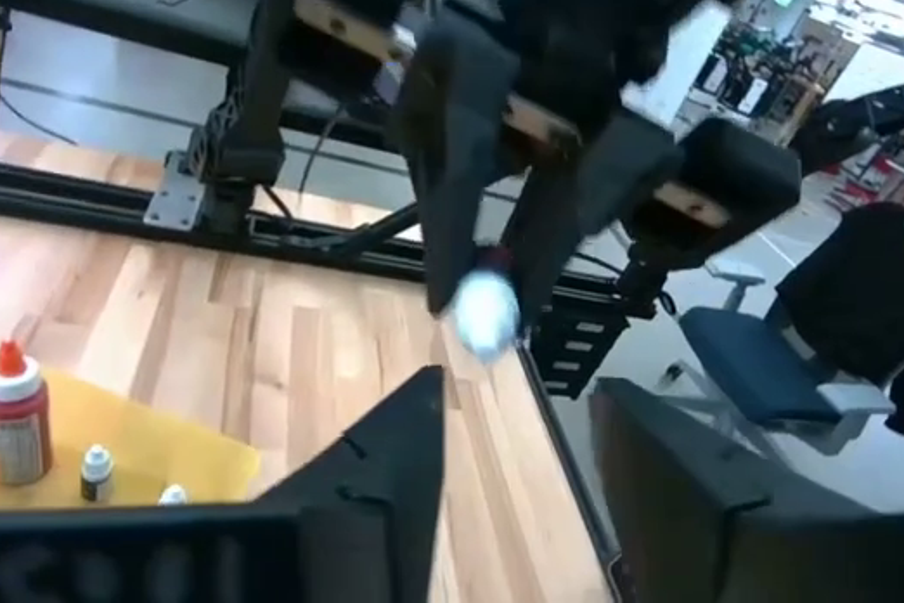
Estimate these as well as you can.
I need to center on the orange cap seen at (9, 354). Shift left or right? left
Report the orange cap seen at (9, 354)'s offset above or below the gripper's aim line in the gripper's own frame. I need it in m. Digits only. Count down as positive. 0.092
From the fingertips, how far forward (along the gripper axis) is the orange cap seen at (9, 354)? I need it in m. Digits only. 0.207
